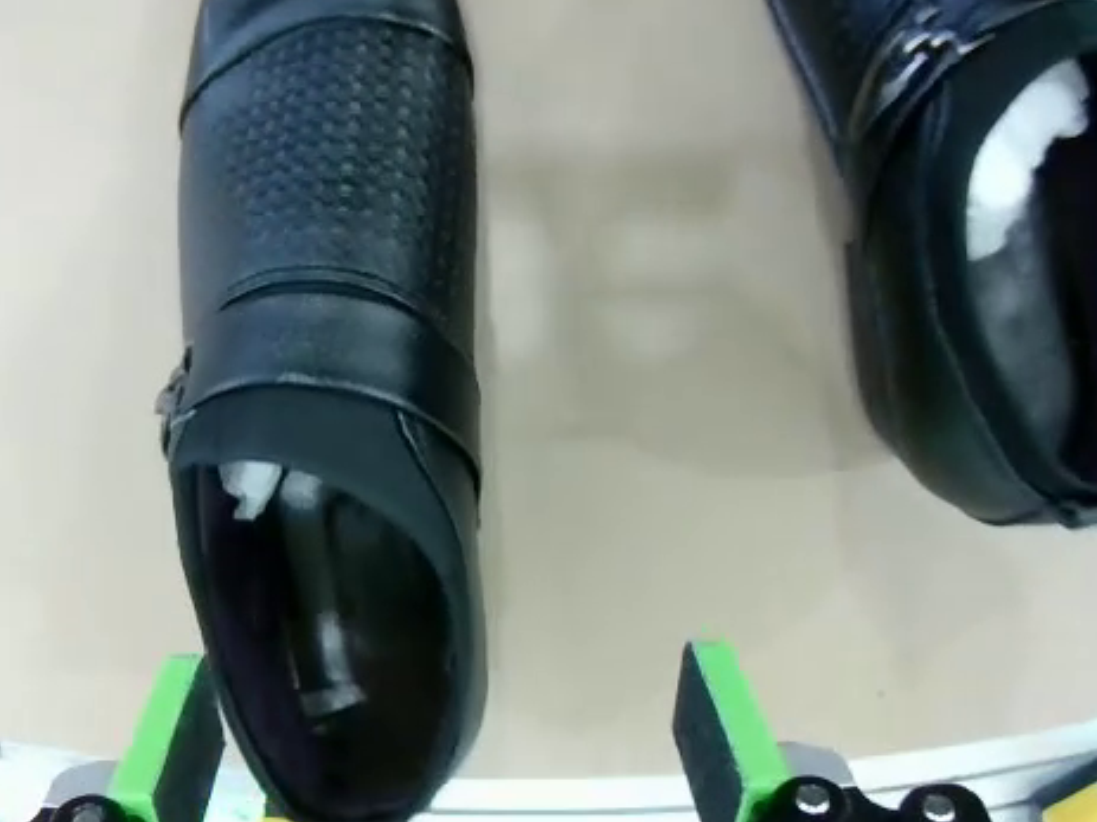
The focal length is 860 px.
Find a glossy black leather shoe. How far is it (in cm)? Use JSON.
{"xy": [323, 394], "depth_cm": 17.7}
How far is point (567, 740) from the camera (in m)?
0.29
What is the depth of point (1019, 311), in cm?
18.4
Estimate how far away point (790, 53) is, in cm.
22.7
